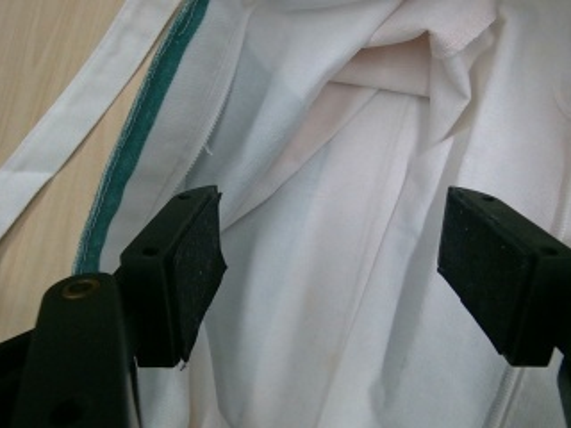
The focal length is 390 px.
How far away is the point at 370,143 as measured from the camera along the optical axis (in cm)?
20.7

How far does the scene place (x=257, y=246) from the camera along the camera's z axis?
211 mm

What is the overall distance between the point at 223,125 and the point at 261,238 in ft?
0.210

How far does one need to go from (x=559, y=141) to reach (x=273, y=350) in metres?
0.167

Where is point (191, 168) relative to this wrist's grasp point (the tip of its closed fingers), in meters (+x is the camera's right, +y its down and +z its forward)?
(-0.059, -0.023, 0.068)

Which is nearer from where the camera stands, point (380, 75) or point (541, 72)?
point (541, 72)

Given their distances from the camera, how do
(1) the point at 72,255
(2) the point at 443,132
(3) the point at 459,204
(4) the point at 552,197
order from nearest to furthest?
(3) the point at 459,204, (4) the point at 552,197, (2) the point at 443,132, (1) the point at 72,255

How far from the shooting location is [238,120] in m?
0.181

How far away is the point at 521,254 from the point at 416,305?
11.0cm

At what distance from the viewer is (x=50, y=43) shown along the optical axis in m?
0.254

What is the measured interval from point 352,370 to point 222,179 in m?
0.114

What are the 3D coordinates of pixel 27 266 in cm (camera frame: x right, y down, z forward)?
(-15.3, 3.1, 23.7)

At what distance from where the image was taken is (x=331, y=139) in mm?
211

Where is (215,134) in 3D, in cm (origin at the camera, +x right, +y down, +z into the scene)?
(-3.2, -3.6, 18.0)

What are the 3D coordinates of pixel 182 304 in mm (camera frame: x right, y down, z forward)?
(-21, 18, 80)

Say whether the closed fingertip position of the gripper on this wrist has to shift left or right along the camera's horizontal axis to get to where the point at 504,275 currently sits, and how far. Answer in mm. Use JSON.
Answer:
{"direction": "right", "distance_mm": 29}

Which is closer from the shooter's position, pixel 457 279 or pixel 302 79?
pixel 457 279

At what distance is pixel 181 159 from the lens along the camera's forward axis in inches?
6.14

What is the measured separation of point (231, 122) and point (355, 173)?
71 millimetres

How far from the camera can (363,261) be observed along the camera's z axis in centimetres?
20.0

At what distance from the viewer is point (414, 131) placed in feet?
0.664

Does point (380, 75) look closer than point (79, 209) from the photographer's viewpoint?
Yes

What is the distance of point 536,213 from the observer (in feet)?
0.536

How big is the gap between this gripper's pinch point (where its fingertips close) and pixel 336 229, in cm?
9.5

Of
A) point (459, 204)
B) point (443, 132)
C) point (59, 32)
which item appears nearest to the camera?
point (459, 204)

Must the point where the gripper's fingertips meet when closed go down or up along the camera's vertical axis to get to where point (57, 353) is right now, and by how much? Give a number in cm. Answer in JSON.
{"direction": "down", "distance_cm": 1.9}

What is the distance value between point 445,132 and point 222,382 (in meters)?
0.171
